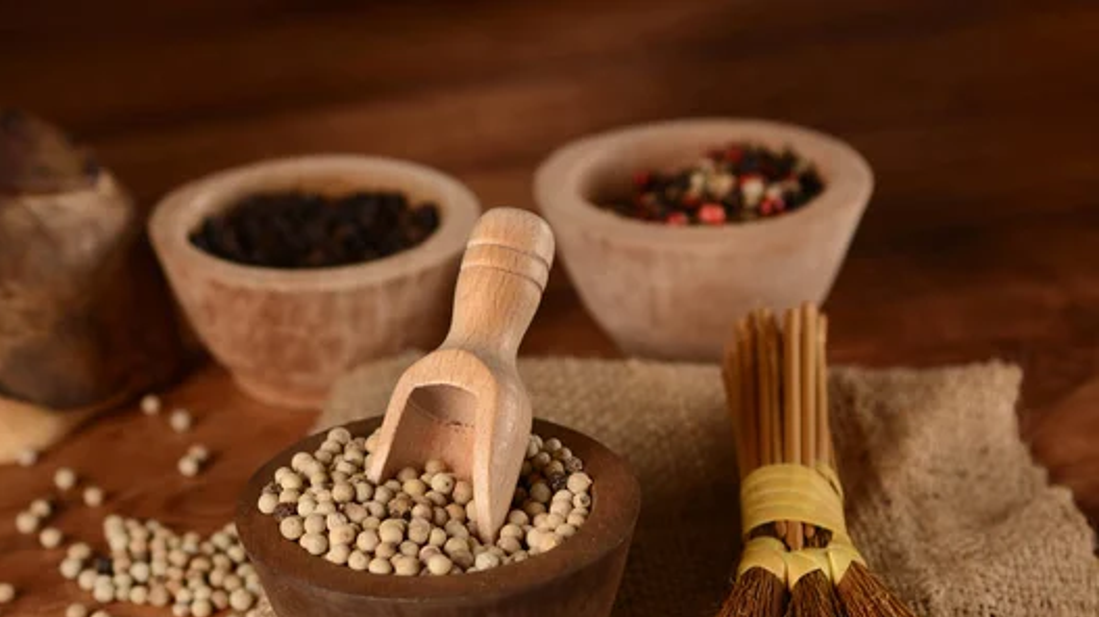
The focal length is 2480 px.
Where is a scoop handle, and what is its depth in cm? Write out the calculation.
Pixel: (501, 282)
Edge pixels: (478, 353), (522, 209)
Span in pixels = √((522 − 478)² + (353 − 209)²) = 151 px
Physical span ≈ 3.4 cm
Depth = focal length × physical span ÷ span in pixels = 2480 × 3.4 ÷ 151 = 55.8 cm
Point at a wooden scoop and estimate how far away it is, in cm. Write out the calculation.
Pixel: (476, 372)
Edge pixels: (476, 530), (518, 209)
Span in pixels = √((518 − 476)² + (530 − 209)²) = 324 px
Physical span ≈ 7.4 cm
Depth = focal length × physical span ÷ span in pixels = 2480 × 7.4 ÷ 324 = 56.6 cm
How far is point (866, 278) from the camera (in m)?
0.800
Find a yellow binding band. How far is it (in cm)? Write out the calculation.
Pixel: (795, 507)
Edge pixels: (766, 465), (835, 582)
Span in pixels = √((835 − 766)² + (582 − 465)²) = 136 px
Physical span ≈ 3.3 cm
Depth = focal length × physical span ÷ span in pixels = 2480 × 3.3 ÷ 136 = 60.2 cm
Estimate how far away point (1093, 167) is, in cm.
88.2
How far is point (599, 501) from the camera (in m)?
0.557
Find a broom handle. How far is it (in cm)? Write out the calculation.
Pixel: (824, 395)
Edge pixels: (822, 315), (824, 463)
Span in pixels = √((824 − 822)² + (463 − 315)²) = 148 px
Physical span ≈ 3.7 cm
Depth = focal length × physical span ÷ span in pixels = 2480 × 3.7 ÷ 148 = 62.0 cm
